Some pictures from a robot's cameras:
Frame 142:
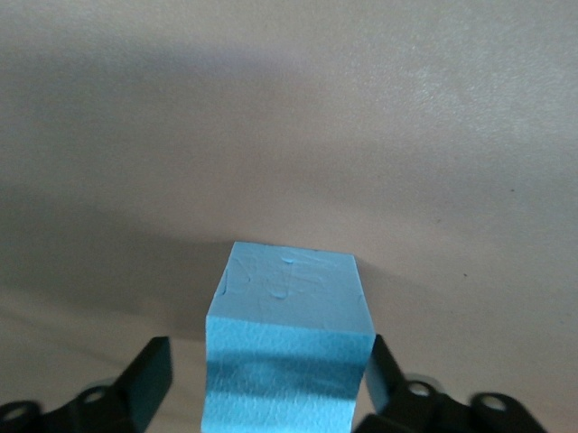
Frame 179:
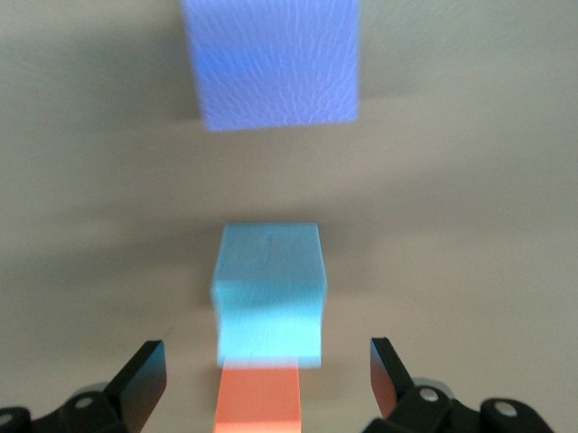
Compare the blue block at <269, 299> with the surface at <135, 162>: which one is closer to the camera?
the blue block at <269, 299>
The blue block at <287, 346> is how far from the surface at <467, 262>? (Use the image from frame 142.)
about 107mm
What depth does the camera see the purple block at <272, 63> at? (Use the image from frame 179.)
about 126mm
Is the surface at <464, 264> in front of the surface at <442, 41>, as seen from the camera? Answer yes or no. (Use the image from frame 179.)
no
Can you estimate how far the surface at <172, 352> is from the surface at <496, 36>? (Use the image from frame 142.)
about 219mm
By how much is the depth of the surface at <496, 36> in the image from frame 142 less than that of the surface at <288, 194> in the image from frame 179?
83mm
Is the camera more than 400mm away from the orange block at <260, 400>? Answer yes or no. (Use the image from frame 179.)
no
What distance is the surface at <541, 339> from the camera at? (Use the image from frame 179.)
about 294mm
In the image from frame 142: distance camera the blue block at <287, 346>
about 119mm
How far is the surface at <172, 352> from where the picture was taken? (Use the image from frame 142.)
about 198mm
